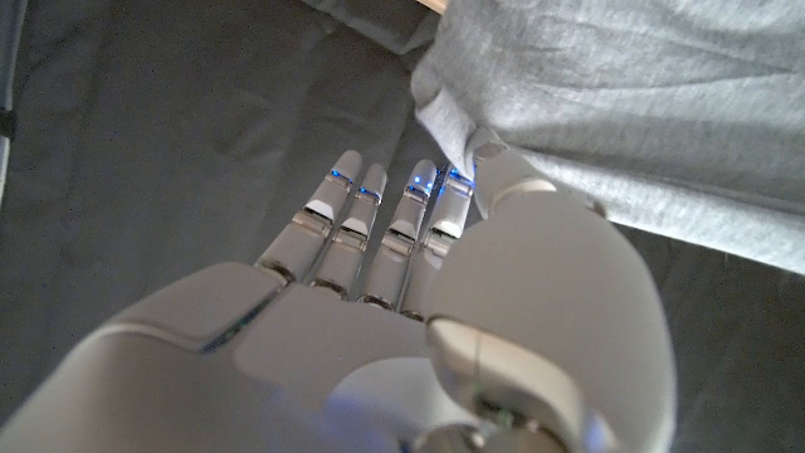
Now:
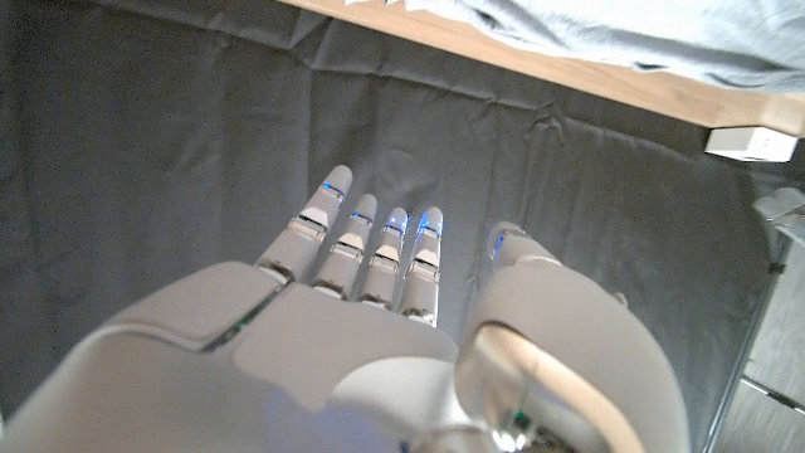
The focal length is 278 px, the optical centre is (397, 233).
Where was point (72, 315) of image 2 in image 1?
[75, 277]
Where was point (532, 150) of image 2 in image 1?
[682, 269]
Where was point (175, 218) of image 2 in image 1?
[212, 208]
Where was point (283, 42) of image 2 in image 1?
[396, 44]
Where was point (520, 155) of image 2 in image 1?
[662, 270]
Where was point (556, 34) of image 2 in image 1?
out of view
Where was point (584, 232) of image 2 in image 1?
[728, 407]
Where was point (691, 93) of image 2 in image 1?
out of view
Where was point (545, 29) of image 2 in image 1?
out of view
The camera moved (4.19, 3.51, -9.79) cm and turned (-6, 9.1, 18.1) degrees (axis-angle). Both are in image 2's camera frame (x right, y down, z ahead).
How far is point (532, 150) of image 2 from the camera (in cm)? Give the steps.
Match in image 1: (682, 269)
Lens distortion: small
With the camera's turn undone = (682, 269) rotated by (6, -9.1, -18.1) degrees = (599, 165)
Shift in x = 599 - 532 = 67 px
Pixels from centre = 599 - 397 = 202 px
Depth = (focal length × move right - pixels from centre × move ahead) / shift = (278 × 4.19 - 202 × (-9.79)) / 67 = (1164.82 - (-1977.58)) / 67 = 3142.4 / 67 = 46.9 cm
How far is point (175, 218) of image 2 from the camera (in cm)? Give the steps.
Match in image 1: (212, 208)
Lens distortion: small
With the camera's turn undone = (212, 208) rotated by (6, -9.1, -18.1) degrees = (136, 248)
Shift in x = 136 - 175 = -39 px
Pixels from centre = 136 - 397 = -261 px
Depth = (focal length × move right - pixels from centre × move ahead) / shift = (278 × 4.19 - (-261) × (-9.79)) / (-39) = (1164.82 - 2555.19) / (-39) = -1390.37 / (-39) = 35.7 cm
